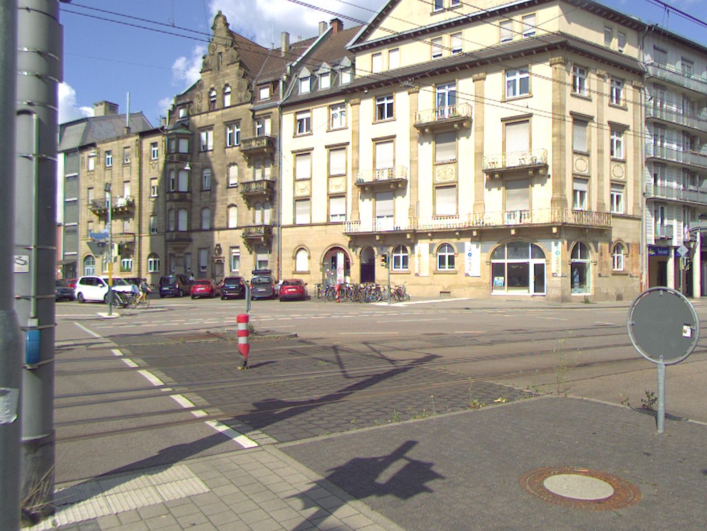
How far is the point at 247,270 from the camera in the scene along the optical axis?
48.8 m

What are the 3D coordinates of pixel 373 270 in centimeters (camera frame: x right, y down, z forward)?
(150, 37, 4146)

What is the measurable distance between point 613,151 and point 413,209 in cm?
1429

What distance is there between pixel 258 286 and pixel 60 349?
2942 cm

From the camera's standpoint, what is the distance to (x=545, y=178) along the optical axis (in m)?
34.5

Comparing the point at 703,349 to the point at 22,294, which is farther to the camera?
the point at 703,349

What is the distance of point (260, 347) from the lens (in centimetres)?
1073

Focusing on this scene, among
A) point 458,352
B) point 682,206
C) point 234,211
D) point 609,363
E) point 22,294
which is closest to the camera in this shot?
point 22,294

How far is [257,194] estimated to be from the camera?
48218mm

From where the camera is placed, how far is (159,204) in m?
55.6

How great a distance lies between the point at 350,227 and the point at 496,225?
11131 mm

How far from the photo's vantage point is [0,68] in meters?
1.66

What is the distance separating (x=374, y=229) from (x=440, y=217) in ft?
16.4

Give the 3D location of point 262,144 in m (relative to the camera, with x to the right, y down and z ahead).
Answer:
(-7.61, -9.71, 46.68)

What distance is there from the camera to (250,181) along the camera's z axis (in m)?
47.3

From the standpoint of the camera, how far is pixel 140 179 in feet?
188

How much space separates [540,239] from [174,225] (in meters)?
34.1

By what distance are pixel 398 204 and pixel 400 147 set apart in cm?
396

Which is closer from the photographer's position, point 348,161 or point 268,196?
point 348,161

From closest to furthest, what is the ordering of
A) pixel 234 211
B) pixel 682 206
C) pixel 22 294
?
pixel 22 294 < pixel 682 206 < pixel 234 211

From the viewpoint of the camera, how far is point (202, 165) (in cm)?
5243

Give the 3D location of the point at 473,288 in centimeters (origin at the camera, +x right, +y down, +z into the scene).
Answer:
(806, 147, 3702)
